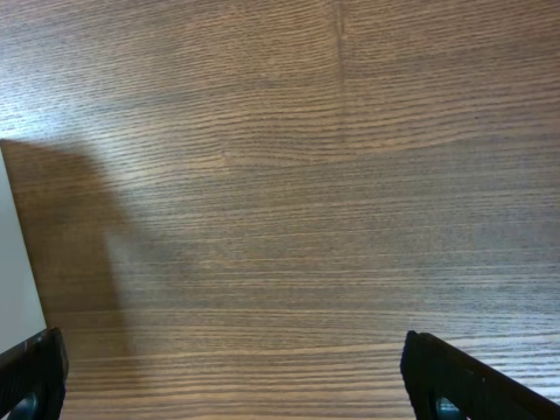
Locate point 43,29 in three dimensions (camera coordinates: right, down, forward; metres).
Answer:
(-0.158, -0.121, 0.236)

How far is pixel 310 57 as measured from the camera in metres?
0.229

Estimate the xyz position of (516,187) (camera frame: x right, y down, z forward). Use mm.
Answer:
(136, -13, 232)

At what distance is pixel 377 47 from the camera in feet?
0.744

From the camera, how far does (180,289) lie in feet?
0.822

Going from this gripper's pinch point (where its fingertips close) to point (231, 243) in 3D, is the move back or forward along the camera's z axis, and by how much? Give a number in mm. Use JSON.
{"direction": "forward", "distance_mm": 151}

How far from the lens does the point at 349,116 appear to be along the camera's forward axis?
0.232 m

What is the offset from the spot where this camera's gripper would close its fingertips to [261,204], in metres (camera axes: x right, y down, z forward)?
(-0.003, -0.038, 0.147)

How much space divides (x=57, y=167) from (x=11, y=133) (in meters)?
0.042

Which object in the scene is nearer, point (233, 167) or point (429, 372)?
point (429, 372)

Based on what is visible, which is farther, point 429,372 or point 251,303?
point 251,303

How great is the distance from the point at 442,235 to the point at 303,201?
0.085 metres

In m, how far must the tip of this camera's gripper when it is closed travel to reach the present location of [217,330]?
0.168

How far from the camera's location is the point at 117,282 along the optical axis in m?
0.253

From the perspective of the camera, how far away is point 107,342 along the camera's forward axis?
259 millimetres

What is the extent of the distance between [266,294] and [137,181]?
0.114 metres

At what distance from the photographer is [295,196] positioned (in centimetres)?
23.9

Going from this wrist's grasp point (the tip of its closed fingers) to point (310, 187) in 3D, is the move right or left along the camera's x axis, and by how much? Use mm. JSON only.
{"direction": "right", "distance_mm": 28}

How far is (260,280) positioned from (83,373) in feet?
0.495

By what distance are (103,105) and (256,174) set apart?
112 millimetres

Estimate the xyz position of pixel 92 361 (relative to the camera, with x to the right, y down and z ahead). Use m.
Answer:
(-0.136, 0.110, 0.261)

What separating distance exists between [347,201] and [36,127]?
21.4 centimetres

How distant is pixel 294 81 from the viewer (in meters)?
0.231

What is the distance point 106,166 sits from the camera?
0.244 meters
